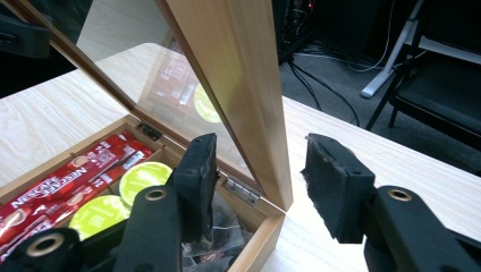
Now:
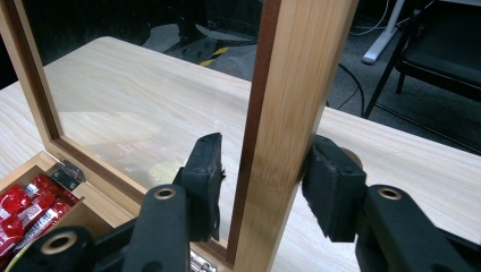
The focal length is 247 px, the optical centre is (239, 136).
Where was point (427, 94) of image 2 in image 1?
[416, 131]
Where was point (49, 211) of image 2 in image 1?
[139, 151]
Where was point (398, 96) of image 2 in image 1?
[390, 130]
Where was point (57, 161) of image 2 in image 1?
[140, 122]
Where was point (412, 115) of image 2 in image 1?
hidden
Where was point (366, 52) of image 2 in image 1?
[365, 87]
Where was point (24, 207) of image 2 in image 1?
[122, 148]
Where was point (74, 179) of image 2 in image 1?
[155, 134]
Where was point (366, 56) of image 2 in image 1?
[365, 91]
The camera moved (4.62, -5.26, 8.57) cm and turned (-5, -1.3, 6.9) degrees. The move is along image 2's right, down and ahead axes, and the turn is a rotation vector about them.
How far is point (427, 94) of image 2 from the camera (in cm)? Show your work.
In image 1: (416, 131)
Lens distortion: small
With the camera's turn undone = (416, 131) rotated by (5, 1.3, -6.9) degrees = (423, 87)
Disparity in y = 87 − 94 = -7 px, too small to triangulate
Depth ≈ 124.7 cm
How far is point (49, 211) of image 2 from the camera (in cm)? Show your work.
In image 1: (139, 151)
Lens distortion: small
With the camera's turn undone = (139, 151) rotated by (5, 1.3, -6.9) degrees = (147, 141)
Disparity in x = 147 − 49 = 98 px
Pixels from centre = 147 − 239 = -92 px
Depth = (focal length × move right − pixels from centre × move ahead) / disparity = (247 × 4.62 − (-92) × 8.57) / 98 = (1141.14 − (-788.44)) / 98 = 1929.58 / 98 = 19.7 cm
